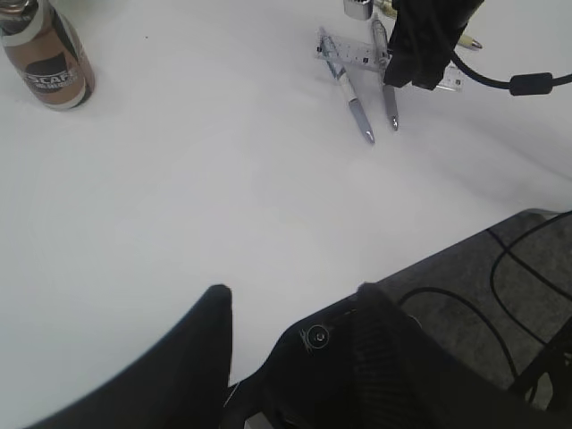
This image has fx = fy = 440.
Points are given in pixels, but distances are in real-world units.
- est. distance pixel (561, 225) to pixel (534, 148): 1.029 m
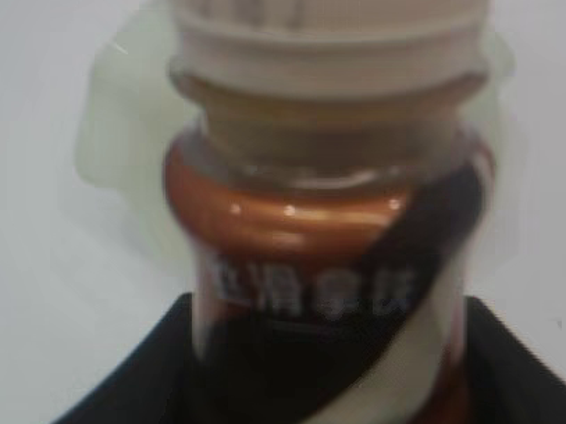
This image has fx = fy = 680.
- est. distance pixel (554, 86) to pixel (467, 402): 0.345 m
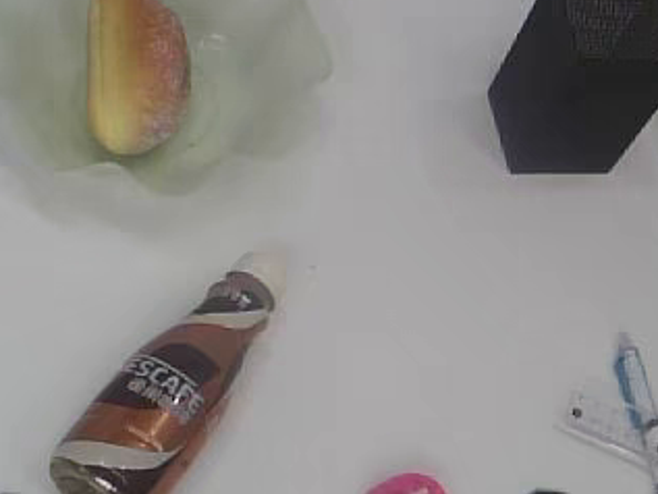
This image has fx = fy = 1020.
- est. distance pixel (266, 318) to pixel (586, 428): 0.194 m
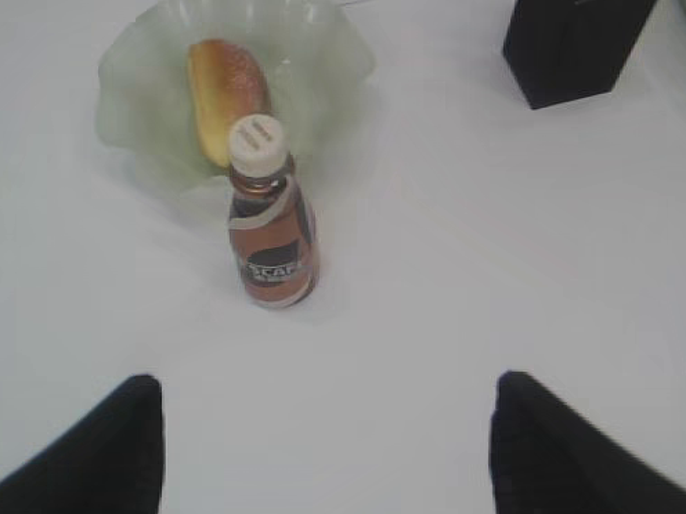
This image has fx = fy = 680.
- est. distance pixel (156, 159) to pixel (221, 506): 0.252 m
